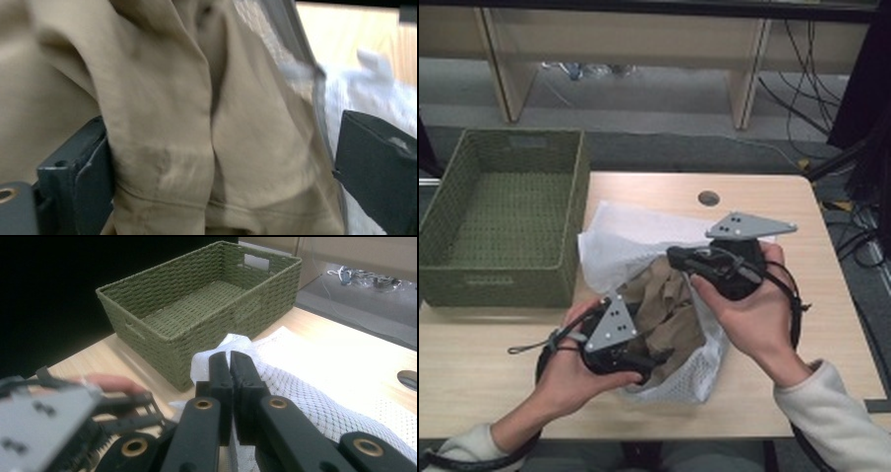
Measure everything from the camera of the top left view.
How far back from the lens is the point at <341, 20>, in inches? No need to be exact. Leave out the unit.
15

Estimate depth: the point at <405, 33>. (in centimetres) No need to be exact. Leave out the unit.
34

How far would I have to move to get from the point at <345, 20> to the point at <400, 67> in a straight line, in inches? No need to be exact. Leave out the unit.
4

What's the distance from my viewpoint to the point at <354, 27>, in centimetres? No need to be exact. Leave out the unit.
36

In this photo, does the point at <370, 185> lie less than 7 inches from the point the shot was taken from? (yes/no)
Yes.

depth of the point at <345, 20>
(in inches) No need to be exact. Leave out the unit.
15

